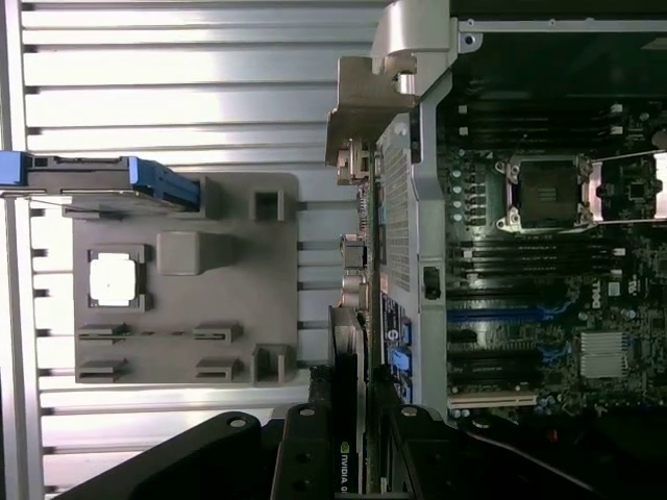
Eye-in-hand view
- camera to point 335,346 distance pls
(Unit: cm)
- 14.3 centimetres
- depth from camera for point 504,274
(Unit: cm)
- 39.7 centimetres
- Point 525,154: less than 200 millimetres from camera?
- nope
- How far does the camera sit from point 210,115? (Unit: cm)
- 40.7 centimetres
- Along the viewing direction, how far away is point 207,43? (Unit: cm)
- 40.5 centimetres
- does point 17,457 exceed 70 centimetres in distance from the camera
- nope
